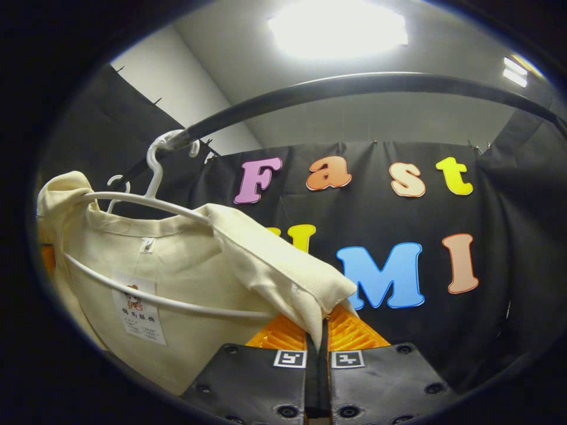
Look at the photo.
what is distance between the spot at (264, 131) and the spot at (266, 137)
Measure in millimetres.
144 mm

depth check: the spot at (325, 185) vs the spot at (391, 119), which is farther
the spot at (391, 119)

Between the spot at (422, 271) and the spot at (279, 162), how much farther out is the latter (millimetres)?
560 mm

